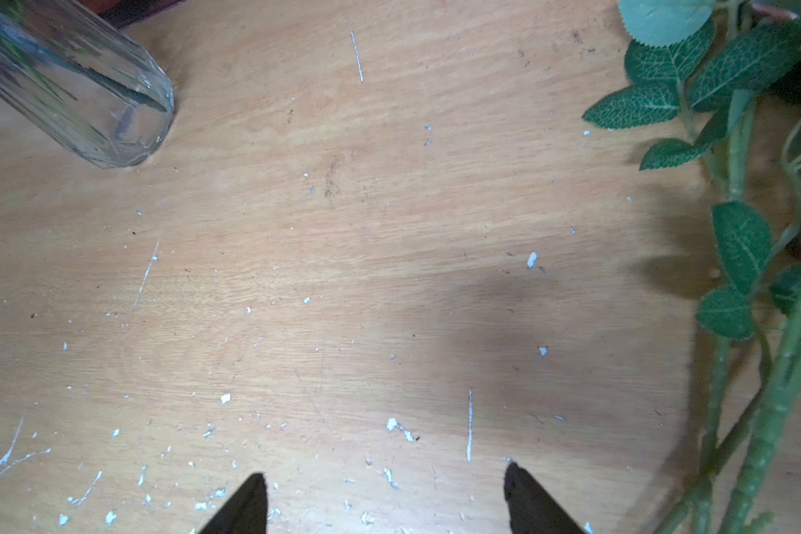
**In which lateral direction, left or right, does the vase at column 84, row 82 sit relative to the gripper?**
left

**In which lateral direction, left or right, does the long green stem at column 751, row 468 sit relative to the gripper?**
right

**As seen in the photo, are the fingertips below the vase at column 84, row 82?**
yes

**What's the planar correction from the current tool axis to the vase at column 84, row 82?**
left 9.4 in, up 4.4 in

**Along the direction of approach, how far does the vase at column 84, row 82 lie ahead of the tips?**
9.8 in

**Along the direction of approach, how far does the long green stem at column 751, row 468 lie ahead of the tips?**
0.7 in

